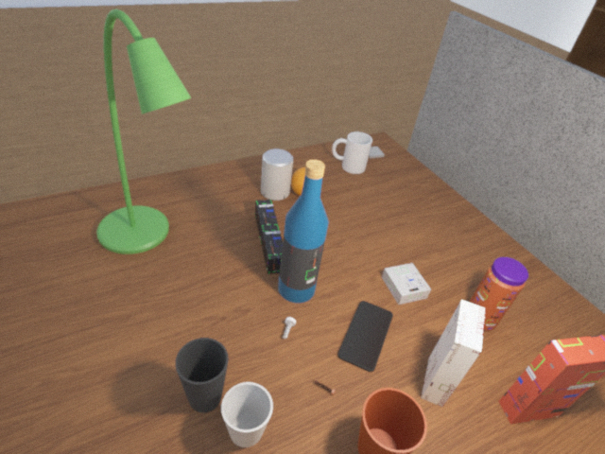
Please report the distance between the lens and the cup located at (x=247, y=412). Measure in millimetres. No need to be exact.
Around 668 millimetres.
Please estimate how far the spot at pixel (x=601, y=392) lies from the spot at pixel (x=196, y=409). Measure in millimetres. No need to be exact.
Straight line: 712 millimetres.
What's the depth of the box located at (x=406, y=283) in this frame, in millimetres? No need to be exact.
882 millimetres, roughly.
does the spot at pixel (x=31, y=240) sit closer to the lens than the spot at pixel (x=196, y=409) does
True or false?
False.
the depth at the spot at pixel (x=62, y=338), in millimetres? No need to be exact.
Approximately 739 millimetres.
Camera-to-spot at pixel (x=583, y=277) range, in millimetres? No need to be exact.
1090 millimetres from the camera.
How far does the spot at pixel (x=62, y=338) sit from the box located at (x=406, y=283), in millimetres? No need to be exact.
Roughly 646 millimetres.
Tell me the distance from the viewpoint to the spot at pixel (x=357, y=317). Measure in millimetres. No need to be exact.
Approximately 830 millimetres.
